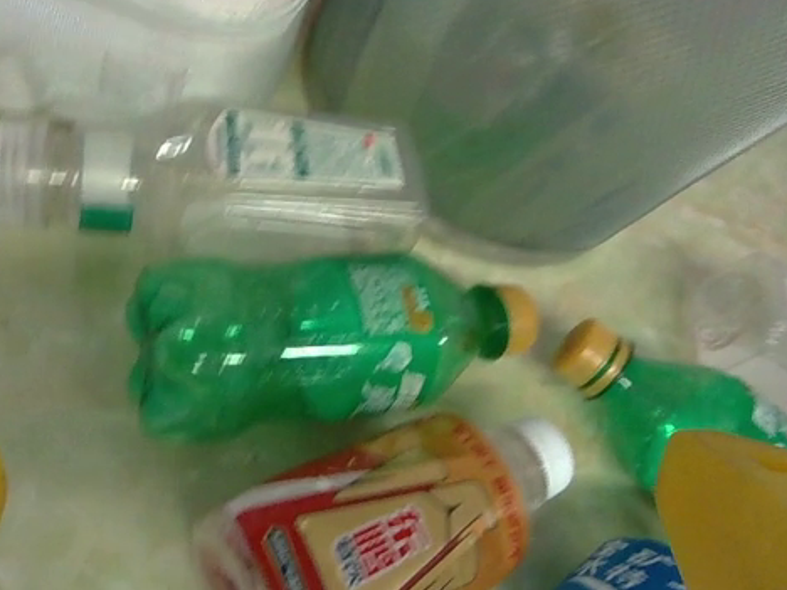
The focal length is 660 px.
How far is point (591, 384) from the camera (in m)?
0.284
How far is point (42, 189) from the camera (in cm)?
22.8
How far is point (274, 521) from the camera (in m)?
0.180
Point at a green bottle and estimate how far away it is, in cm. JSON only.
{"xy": [338, 338], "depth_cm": 21.6}
